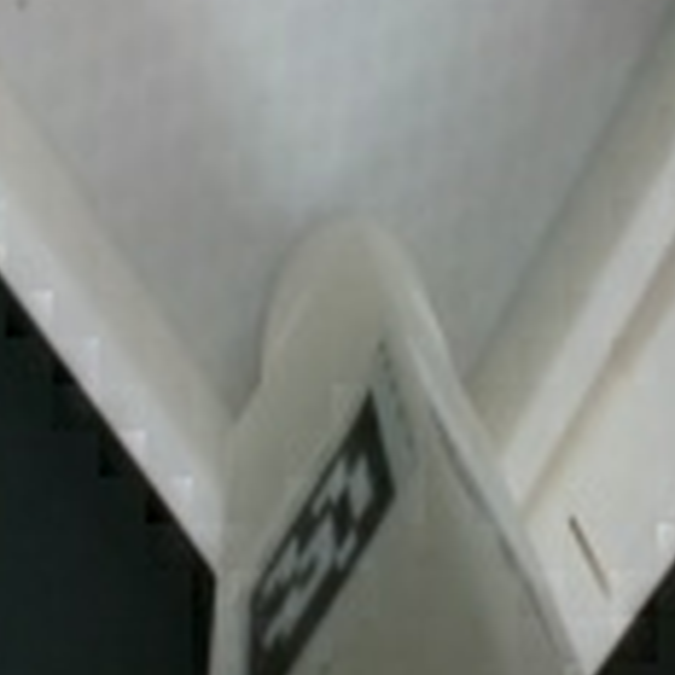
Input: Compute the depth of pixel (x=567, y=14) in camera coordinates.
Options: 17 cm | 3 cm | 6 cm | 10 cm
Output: 17 cm
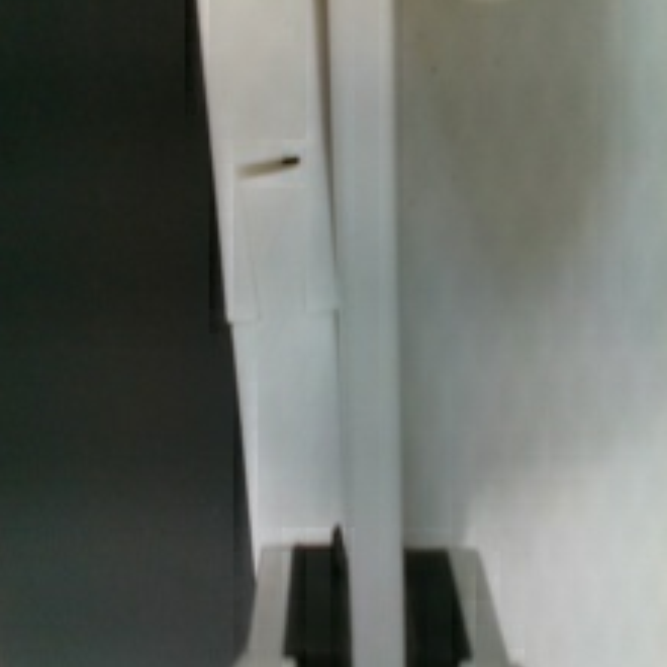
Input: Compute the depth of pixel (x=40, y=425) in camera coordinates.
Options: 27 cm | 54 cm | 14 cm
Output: 14 cm
